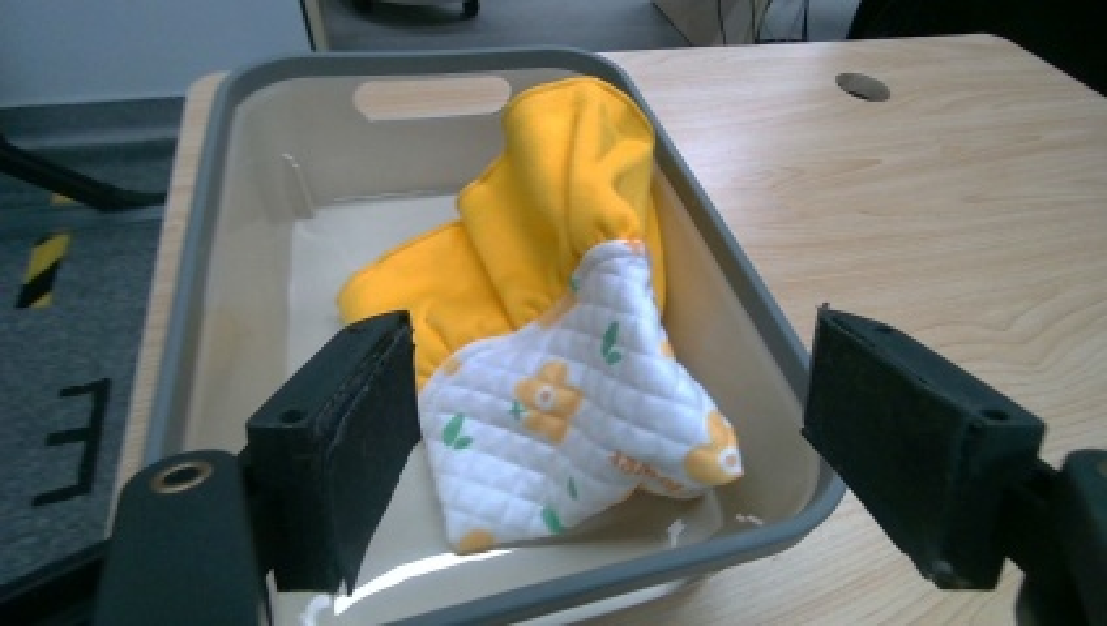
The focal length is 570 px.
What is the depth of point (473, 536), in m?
0.209
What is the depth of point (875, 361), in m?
0.082
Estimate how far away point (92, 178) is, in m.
1.082
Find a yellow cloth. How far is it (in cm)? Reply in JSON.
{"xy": [560, 199], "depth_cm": 21.2}
